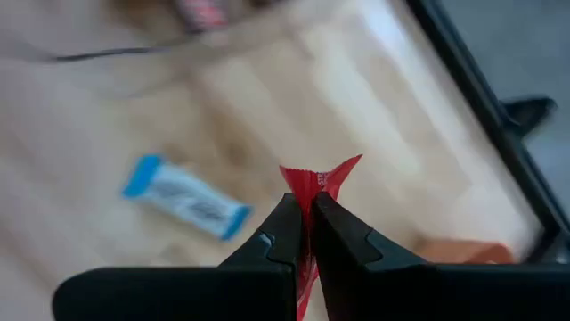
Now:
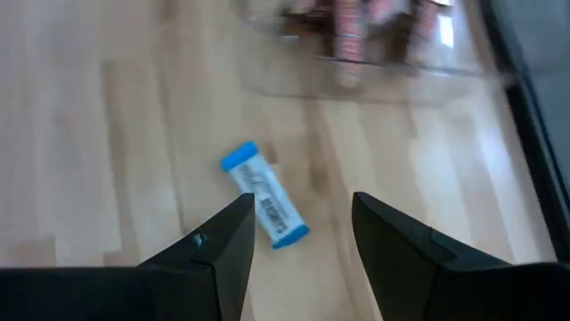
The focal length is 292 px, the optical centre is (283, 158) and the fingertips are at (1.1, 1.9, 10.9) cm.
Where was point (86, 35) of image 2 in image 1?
out of view
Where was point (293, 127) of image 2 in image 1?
[185, 114]
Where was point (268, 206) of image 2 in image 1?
[198, 208]
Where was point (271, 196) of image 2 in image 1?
[197, 198]
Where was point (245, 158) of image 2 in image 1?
[151, 174]
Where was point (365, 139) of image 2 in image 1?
[265, 90]
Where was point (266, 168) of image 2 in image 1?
[178, 173]
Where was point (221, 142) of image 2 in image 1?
[115, 171]
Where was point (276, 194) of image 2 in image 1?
[202, 193]
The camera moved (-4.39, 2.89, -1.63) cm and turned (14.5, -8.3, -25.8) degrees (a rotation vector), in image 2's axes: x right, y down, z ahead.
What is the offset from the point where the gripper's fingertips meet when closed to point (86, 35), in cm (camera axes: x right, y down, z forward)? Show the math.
Same point in image 1: out of view, so can't triangulate
Depth by eye: about 23.8 cm
Right of the camera: about -16.3 cm
Down from the camera: about -10.2 cm
Offset = (right, down, depth) - fingertips = (-16.3, -10.2, 23.8) - (1.1, 1.9, 10.9) = (-17.4, -12.1, 12.9) cm
Between the fingers? no
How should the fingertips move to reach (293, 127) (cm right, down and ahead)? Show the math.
Same point in image 1: (185, 114)
Lens distortion: small
With the camera's turn undone = (185, 114) rotated by (-14.5, 8.3, 25.8) degrees = (242, 159)
Disparity in x = 242 - 293 = -51 px
Pixels from centre = 242 - 283 = -41 px
Depth = (focal length * move right - pixels from centre * move ahead) / disparity = (292 * (-4.39) - (-41) * (-1.63)) / (-51) = (-1281.88 - 66.83) / (-51) = -1348.71 / (-51) = 26.4 cm
Right of the camera = (x - centre x) * depth / focal length = (293 - 283) * 26.4 / 292 = 0.9 cm
Down from the camera = (y - centre y) * depth / focal length = (127 - 158) * 26.4 / 292 = -2.8 cm
Offset = (right, down, depth) - fingertips = (0.9, -2.8, 26.4) - (1.1, 1.9, 10.9) = (-0.2, -4.7, 15.5) cm
Between the fingers? no
